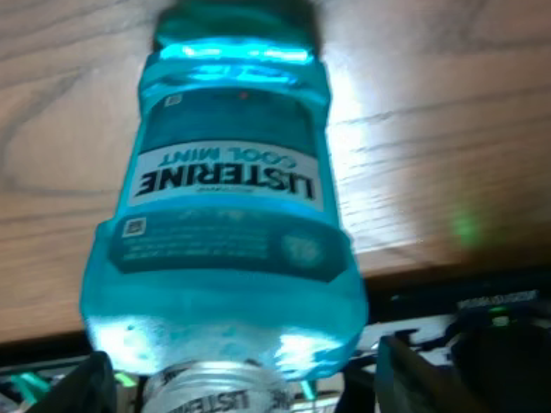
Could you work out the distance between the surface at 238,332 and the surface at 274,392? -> 0.6 inches
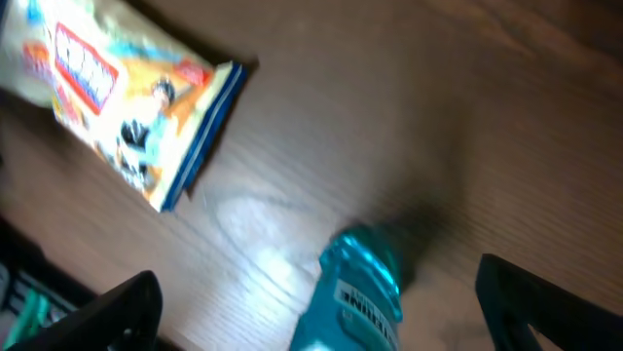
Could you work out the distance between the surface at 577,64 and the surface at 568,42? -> 0.6 inches
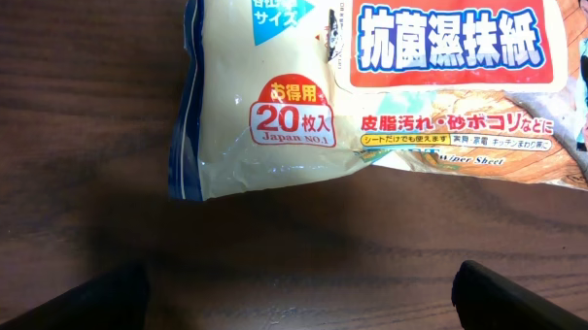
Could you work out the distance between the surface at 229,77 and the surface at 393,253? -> 4.4 inches
